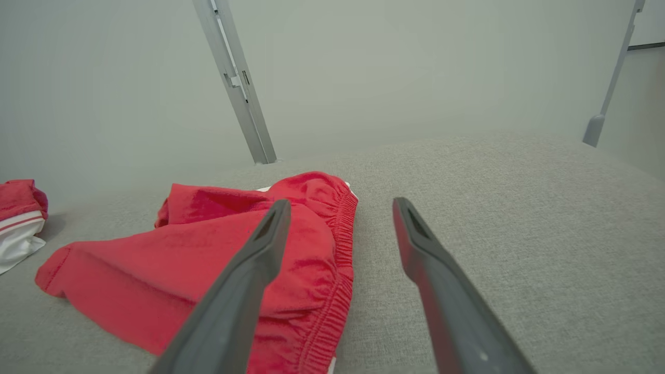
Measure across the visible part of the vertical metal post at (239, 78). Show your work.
Physical size ≈ 7.6 cm
Opposite edges: (224, 84), (250, 74)
Size in pixels = √((250 - 224)² + (84 - 74)²) = 28 px
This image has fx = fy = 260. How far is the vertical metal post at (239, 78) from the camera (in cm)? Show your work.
Distance = focal length × physical size / size in pixels = 260 × 7.6 / 28 = 70.6 cm
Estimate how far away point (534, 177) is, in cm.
30.1
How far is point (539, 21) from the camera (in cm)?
59.4
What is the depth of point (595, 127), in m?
0.707
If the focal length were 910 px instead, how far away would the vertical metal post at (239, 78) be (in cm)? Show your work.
Distance = focal length × physical size / size in pixels = 910 × 7.6 / 28 = 247.0 cm
